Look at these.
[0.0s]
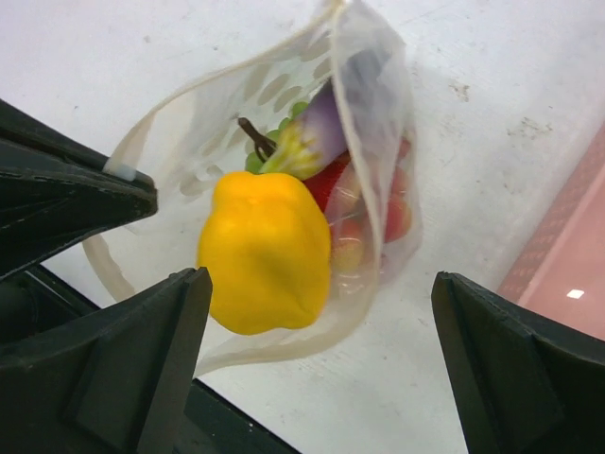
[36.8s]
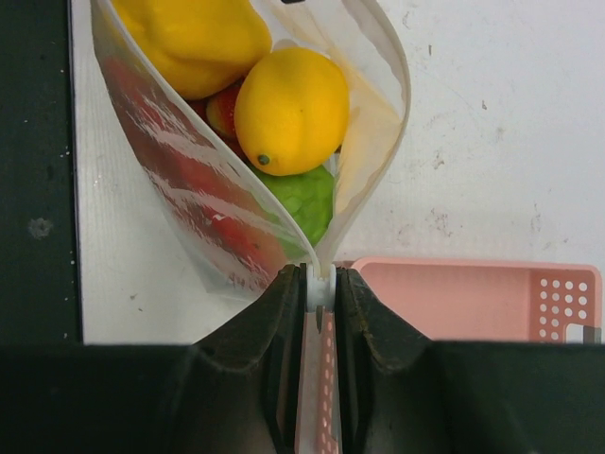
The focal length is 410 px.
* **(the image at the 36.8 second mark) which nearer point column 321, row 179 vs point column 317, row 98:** point column 317, row 98
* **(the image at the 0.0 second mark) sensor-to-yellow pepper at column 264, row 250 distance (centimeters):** 17.8
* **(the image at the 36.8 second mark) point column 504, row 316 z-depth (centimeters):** 46.6
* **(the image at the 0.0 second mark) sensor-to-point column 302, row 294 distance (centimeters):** 19.7
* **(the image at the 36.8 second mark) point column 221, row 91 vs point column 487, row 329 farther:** point column 487, row 329
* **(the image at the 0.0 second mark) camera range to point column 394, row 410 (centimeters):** 35.2
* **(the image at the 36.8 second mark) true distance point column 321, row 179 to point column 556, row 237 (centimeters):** 40.3
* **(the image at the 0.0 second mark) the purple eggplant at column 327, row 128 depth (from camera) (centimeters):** 22.5
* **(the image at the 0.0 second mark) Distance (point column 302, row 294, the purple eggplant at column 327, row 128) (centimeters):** 9.2
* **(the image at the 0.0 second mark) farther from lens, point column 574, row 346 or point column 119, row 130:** point column 119, row 130
